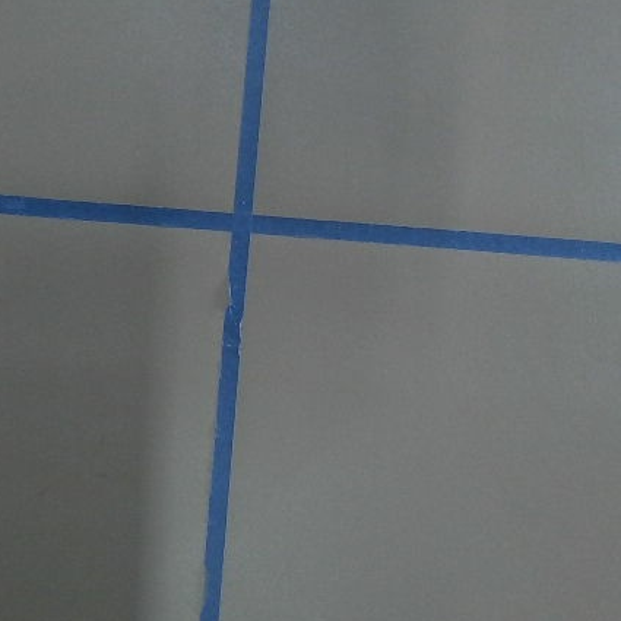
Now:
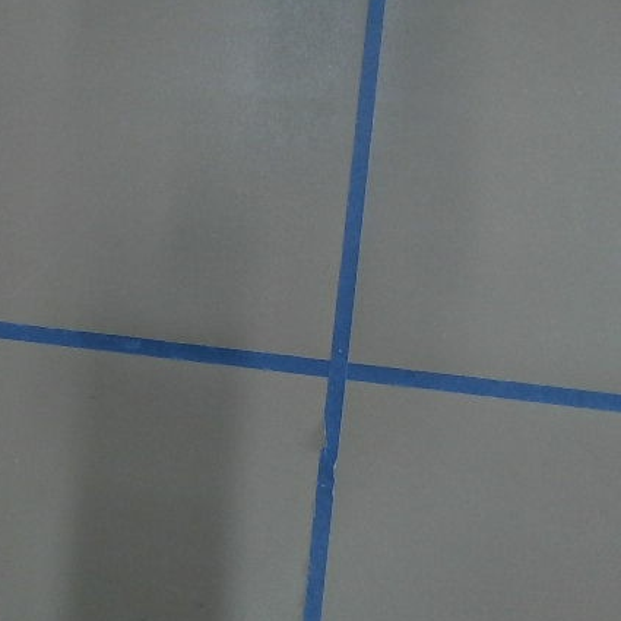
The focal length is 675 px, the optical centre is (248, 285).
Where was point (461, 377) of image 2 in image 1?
[372, 226]
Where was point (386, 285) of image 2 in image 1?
[292, 130]
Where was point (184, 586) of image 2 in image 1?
[85, 457]
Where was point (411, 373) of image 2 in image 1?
[319, 223]
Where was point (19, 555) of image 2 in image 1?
out of view
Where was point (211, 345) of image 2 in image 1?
[102, 202]
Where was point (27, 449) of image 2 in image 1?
out of view
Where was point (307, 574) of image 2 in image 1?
[214, 438]
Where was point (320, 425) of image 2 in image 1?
[224, 283]
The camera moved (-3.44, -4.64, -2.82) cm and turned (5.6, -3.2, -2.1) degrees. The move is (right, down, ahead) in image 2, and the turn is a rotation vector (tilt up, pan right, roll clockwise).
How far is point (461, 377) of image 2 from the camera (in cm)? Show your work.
In image 1: (372, 226)
Lens distortion: small
Without the rotation = (372, 226) rotated by (-5.6, 3.2, 2.1) degrees = (412, 297)
Parallax in y = 297 − 377 = -80 px
Pixels from centre = 297 − 285 = 12 px
Depth = (focal length × move down − pixels from centre × move ahead) / parallax = (675 × (-4.64) − 12 × (-2.82)) / (-80) = (-3132 − (-33.84)) / (-80) = -3098.16 / (-80) = 38.7 cm
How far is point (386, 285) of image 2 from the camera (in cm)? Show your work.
In image 1: (292, 130)
Lens distortion: small
Without the rotation = (292, 130) rotated by (-5.6, 3.2, 2.1) degrees = (333, 200)
Parallax in y = 200 − 285 = -85 px
Pixels from centre = 200 − 285 = -85 px
Depth = (focal length × move down − pixels from centre × move ahead) / parallax = (675 × (-4.64) − (-85) × (-2.82)) / (-85) = (-3132 − 239.7) / (-85) = -3371.7 / (-85) = 39.7 cm
